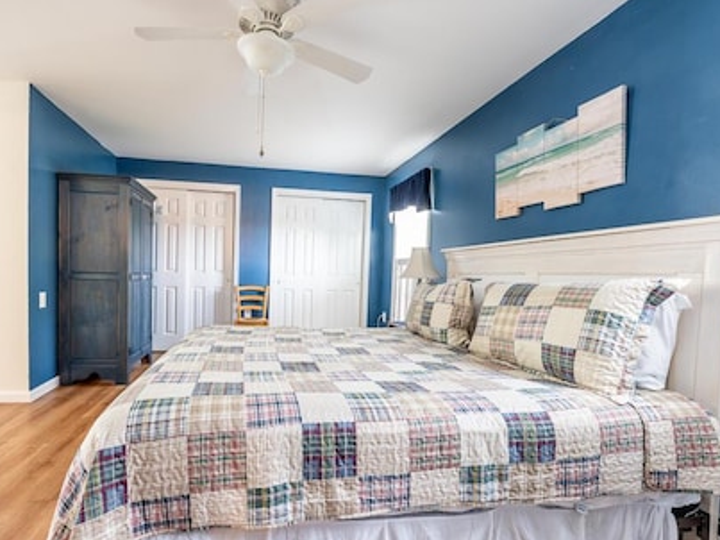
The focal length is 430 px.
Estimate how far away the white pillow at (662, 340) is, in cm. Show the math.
Edge pixels: (676, 291), (645, 389)
Real size ≈ 38.1 cm
Apparent size = √((676 − 645)² + (389 − 291)²) = 103 px
Depth = focal length × real size ÷ apparent size = 430 × 38.1 ÷ 103 = 159.1 cm
